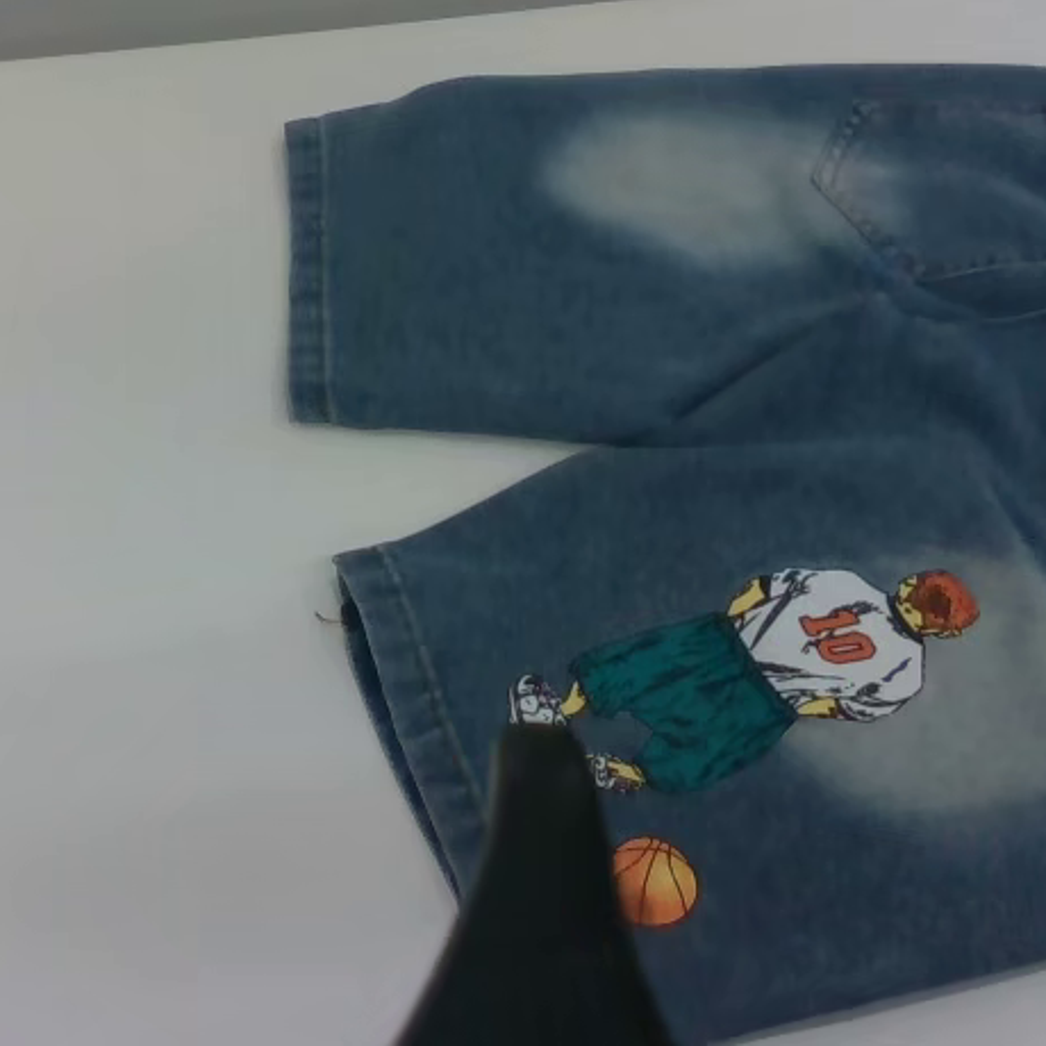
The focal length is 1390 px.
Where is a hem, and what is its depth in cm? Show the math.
Position in the image: (396, 681)
Edge pixels: (378, 734), (444, 709)
Span in the image = √((444 - 378)² + (734 - 709)²) = 71 px
Real span ≈ 2.4 cm
Distance = focal length × real span / span in the image = 1390 × 2.4 / 71 = 47.0 cm
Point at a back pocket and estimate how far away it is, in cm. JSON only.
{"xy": [958, 187], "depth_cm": 63.5}
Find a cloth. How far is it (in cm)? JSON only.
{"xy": [776, 285], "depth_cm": 59.4}
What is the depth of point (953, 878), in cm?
43.8
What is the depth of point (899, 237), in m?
0.615
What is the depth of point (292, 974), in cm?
42.3
